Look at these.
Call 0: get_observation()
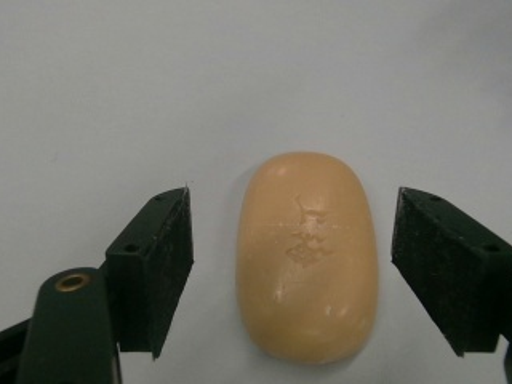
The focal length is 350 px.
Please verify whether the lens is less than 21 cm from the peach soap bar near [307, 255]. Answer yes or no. Yes
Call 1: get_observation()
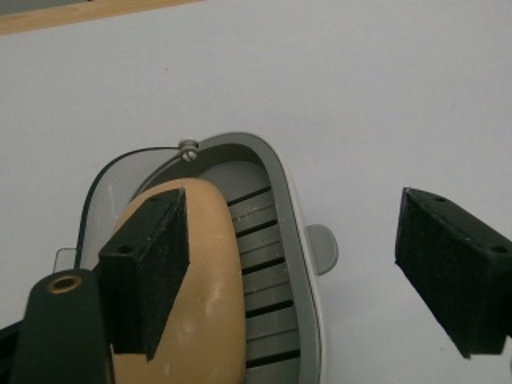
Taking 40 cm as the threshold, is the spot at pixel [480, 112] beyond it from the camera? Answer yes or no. No
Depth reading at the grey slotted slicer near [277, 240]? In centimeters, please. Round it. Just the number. 14
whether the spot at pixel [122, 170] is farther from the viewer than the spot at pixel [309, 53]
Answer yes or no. No
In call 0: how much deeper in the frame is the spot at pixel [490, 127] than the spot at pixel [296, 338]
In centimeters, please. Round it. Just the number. 6
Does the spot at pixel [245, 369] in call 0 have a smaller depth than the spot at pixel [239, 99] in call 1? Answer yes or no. Yes
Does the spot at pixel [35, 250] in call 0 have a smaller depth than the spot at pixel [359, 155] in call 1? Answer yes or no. Yes
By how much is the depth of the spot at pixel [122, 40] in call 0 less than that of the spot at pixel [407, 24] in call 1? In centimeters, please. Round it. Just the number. 6
